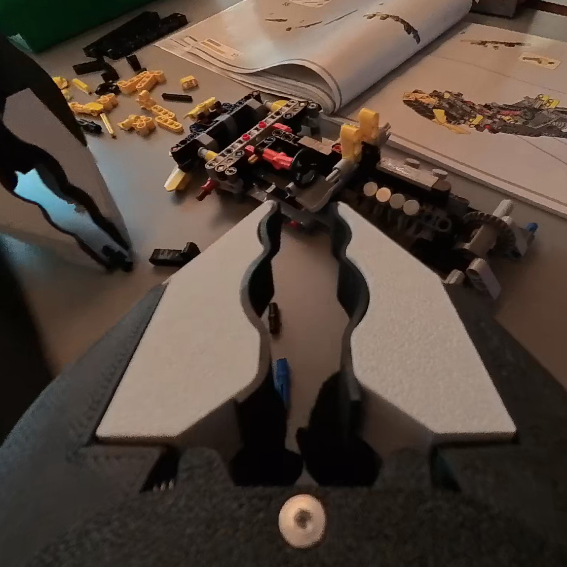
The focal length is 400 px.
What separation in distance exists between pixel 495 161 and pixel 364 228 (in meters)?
0.18

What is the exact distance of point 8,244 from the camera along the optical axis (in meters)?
0.28

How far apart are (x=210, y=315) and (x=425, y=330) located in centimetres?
4.6

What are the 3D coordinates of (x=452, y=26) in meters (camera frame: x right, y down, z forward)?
(0.161, -0.244, 0.344)

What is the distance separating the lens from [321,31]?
13.96 inches

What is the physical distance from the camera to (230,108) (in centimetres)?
28.8

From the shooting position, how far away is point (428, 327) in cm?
8.2

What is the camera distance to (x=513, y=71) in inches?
11.47

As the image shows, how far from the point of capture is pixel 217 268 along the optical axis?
0.332ft

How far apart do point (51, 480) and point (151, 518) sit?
1.9cm

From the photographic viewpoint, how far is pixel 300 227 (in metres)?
0.24

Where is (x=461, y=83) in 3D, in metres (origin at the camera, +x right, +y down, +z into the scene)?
(0.141, -0.159, 0.291)

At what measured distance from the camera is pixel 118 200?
0.29 meters

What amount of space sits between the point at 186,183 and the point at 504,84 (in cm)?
25.4

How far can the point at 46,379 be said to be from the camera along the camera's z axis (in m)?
0.20

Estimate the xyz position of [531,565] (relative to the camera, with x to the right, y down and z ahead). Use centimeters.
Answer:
(2.9, 3.2, 4.7)
